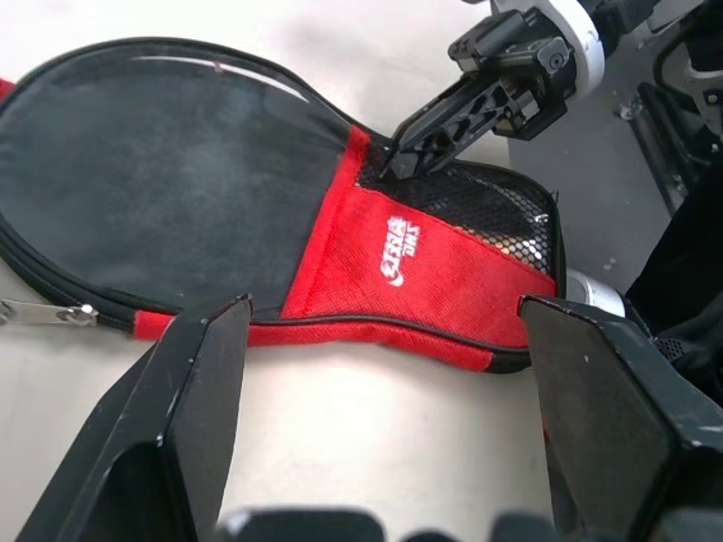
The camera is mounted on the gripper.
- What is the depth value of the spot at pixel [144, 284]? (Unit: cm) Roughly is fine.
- It's about 19 cm away.
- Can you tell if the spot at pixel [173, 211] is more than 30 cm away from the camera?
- No.
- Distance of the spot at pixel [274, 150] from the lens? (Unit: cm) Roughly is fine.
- I'd estimate 25 cm.
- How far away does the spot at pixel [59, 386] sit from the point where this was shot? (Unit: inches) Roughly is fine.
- Depth: 7 in.
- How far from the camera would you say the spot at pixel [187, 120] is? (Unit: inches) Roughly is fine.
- I'd say 10 in.
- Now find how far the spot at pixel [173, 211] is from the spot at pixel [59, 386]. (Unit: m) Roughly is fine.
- Roughly 0.08 m in a straight line.
